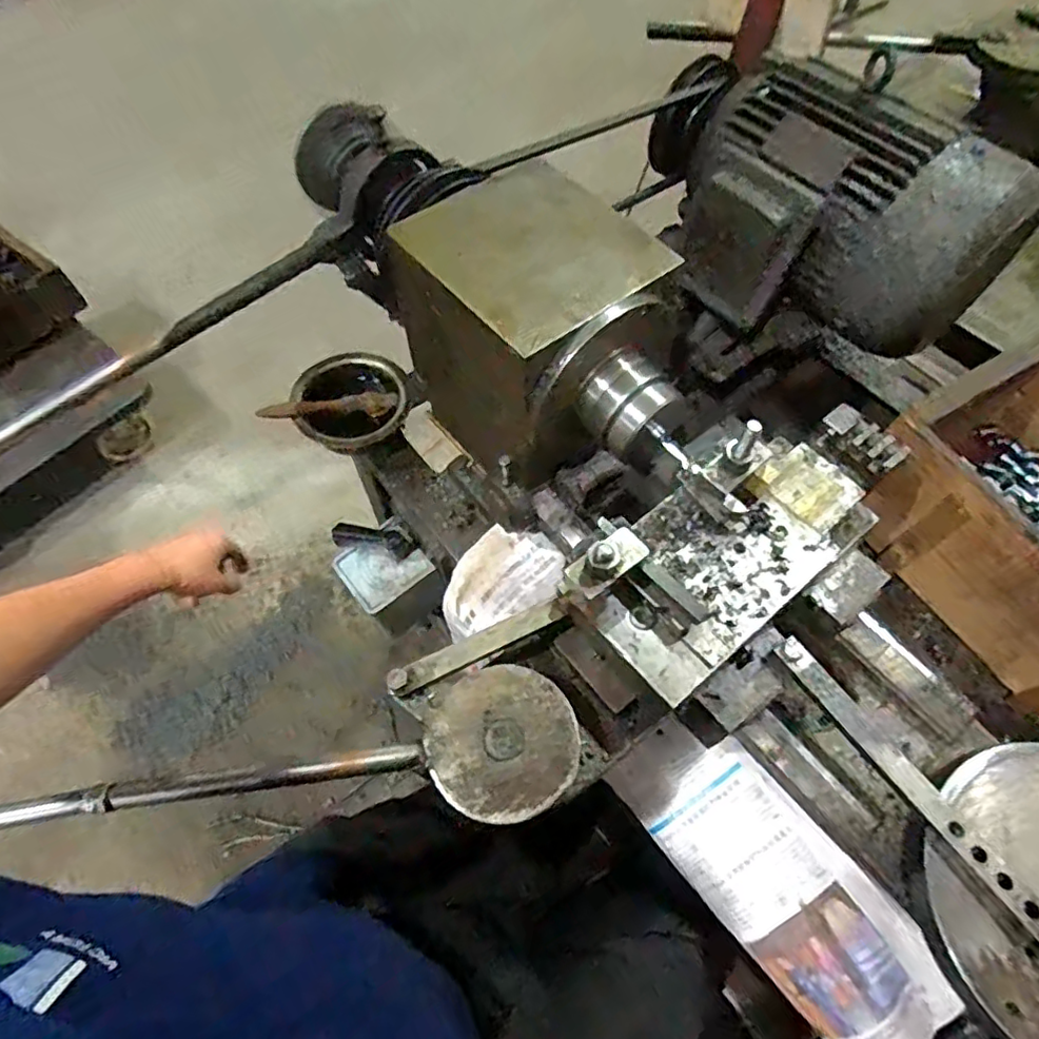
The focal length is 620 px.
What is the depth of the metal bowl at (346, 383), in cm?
72.8
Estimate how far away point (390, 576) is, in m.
0.72
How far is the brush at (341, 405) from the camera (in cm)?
71.1
